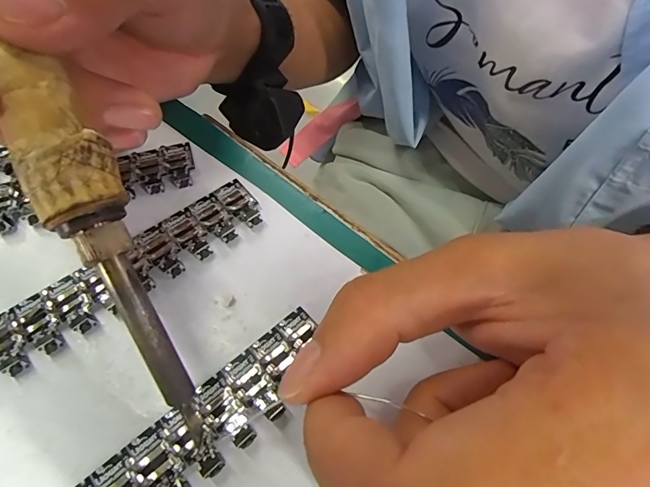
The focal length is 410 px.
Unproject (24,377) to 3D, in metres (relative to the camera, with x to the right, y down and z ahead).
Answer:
(-0.095, 0.042, 0.131)

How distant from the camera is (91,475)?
118 mm

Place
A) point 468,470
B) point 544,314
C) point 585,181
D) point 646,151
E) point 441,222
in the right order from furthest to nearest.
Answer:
point 441,222 > point 585,181 > point 646,151 > point 544,314 > point 468,470

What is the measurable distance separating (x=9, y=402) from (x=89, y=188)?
8.0cm

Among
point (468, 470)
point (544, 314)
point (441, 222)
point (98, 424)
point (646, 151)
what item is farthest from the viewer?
point (441, 222)

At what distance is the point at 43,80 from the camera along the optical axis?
0.323 ft

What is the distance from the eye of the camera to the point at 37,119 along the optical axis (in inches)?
3.84

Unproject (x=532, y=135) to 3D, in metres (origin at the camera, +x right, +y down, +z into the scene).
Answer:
(0.136, -0.070, 0.267)

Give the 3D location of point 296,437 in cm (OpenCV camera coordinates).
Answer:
(-0.9, 6.0, 12.7)

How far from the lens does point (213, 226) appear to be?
0.15 meters

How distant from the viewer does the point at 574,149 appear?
0.749 ft

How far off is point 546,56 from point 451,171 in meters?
0.16

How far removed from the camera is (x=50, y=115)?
9.9 centimetres

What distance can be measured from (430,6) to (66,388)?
0.30m

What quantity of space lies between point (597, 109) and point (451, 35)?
0.10 m

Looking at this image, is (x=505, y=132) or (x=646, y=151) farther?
(x=505, y=132)

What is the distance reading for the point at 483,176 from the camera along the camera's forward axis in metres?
0.34

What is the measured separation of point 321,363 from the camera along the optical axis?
0.10 metres

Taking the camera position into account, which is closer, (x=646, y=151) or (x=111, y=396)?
(x=111, y=396)

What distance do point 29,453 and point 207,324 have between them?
6.1 centimetres

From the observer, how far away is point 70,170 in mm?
97

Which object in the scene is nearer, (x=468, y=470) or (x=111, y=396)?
(x=468, y=470)

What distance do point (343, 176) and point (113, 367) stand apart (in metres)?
0.31
